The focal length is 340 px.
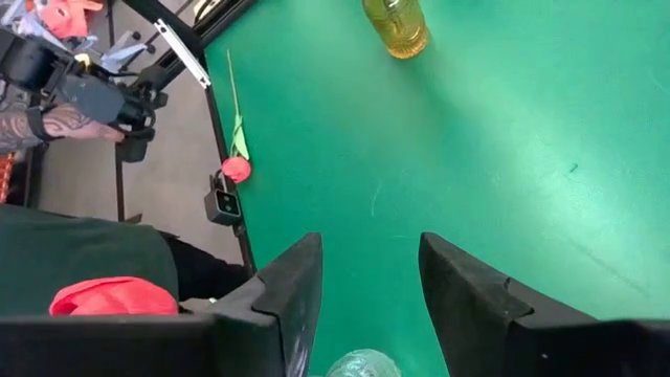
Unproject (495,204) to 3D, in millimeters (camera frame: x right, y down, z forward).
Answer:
(170, 14, 369)

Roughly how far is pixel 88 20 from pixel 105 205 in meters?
1.523

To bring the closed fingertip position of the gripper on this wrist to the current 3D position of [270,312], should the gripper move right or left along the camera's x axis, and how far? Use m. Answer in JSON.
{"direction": "left", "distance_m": 0.023}

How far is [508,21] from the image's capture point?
1.399 feet

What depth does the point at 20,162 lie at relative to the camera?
3.086m

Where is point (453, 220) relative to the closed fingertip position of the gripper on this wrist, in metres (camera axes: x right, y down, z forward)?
(0.119, 0.014, 0.276)

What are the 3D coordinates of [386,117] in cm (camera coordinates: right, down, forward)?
(6.5, -10.2, 47.1)

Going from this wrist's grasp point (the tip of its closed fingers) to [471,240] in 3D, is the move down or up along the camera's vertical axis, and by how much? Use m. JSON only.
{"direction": "down", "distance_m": 0.035}

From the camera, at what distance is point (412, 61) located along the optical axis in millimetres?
479

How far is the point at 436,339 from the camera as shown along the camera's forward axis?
0.356 metres

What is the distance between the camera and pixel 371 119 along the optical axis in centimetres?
48.3

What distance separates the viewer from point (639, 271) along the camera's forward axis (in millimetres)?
294

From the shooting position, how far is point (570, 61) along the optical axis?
1.233 ft

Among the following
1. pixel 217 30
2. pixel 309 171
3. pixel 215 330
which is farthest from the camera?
pixel 217 30

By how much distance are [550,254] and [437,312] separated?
30.3 centimetres

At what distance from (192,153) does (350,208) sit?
194.5 centimetres

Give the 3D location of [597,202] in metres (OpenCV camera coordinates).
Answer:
(0.249, 0.011, 0.324)

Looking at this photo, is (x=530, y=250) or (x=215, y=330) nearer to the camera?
(x=215, y=330)

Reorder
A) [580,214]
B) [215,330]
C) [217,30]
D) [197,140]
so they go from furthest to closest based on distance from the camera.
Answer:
[197,140], [217,30], [580,214], [215,330]

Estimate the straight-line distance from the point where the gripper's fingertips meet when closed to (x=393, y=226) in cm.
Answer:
31.5

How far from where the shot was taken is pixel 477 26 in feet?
1.459

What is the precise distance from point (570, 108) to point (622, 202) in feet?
0.366

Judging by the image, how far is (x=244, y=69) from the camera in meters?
0.667

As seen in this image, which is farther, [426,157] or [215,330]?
[426,157]

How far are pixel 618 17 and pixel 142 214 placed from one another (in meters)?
2.443

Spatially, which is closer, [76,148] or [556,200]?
[556,200]

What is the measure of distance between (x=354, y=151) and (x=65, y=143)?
12.300ft
